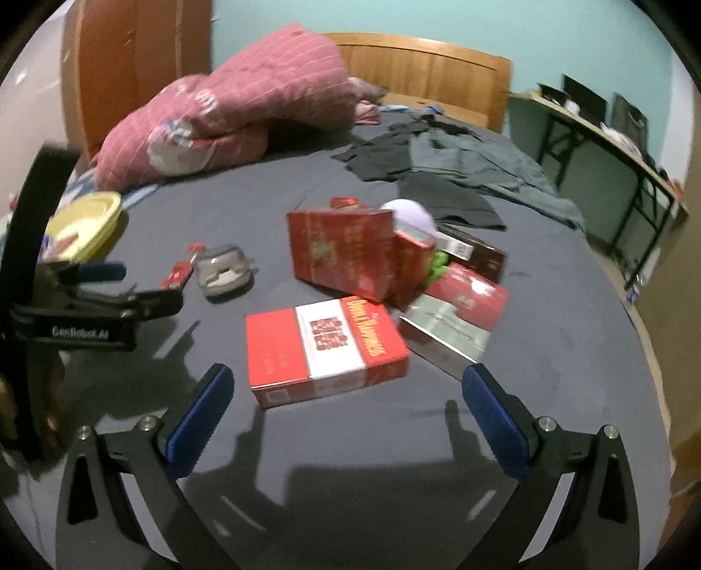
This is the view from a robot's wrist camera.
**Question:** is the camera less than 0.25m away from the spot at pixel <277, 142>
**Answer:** No.

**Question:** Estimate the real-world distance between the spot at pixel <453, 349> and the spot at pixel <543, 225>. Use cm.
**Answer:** Roughly 33.2cm in a straight line.

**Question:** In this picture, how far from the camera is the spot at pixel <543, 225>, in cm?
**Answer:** Roughly 33.1cm.

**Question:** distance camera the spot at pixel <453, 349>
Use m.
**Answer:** 0.148m, roughly.

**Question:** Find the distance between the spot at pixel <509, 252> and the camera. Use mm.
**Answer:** Looks like 264mm.

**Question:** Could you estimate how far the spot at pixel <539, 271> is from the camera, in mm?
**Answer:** I'd say 245mm.

